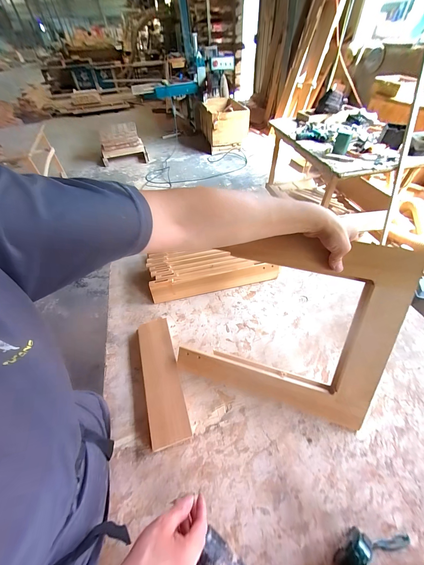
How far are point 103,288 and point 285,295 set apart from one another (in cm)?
167.5

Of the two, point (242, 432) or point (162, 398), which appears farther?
point (162, 398)

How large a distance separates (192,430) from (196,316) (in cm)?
31.2

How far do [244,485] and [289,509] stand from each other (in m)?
0.089

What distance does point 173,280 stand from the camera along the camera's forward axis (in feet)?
2.414

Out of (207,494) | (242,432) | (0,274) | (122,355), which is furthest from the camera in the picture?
(122,355)

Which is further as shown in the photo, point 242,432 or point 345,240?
point 242,432

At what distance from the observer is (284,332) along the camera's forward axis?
0.667 metres

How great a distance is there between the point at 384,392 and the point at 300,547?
1.213 ft

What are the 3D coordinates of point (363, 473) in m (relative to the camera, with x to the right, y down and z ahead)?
(0.311, 0.391, 0.456)

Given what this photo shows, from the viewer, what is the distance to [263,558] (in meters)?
0.386

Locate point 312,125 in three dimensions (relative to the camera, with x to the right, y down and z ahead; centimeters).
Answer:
(89.2, -139.2, 196.5)

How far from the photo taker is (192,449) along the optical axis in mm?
489

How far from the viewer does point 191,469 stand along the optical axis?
1.528 ft

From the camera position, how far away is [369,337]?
0.452 m

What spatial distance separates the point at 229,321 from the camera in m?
0.704

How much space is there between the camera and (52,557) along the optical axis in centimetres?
28.7

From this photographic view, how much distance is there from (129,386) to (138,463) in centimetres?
16.7

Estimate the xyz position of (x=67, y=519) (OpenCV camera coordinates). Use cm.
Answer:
(-20.0, 32.9, 30.8)

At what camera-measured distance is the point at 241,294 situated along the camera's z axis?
774mm

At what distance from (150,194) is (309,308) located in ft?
2.050

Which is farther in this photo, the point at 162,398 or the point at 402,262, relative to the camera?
the point at 162,398

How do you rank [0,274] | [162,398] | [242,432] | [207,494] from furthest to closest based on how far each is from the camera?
[162,398] > [242,432] > [207,494] > [0,274]
